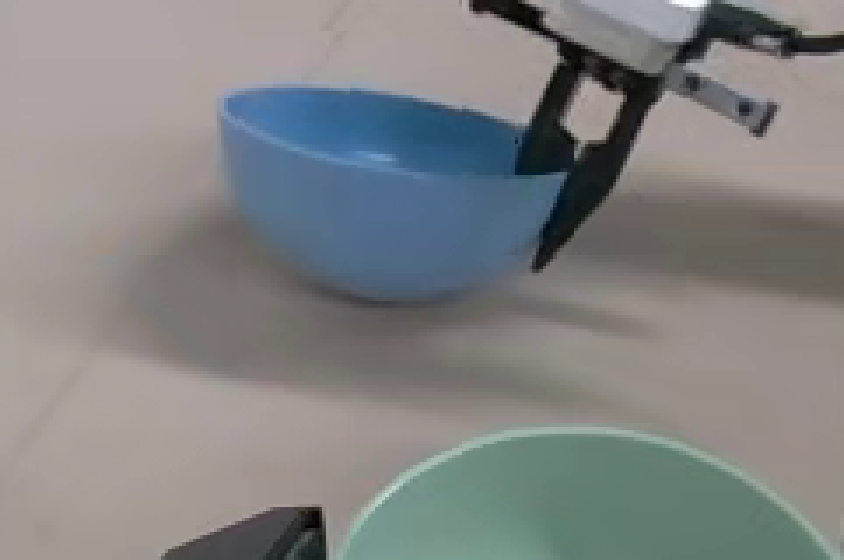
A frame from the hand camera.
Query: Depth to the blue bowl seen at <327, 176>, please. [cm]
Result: 46.5 centimeters
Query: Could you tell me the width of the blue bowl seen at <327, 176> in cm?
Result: 11.2 centimeters
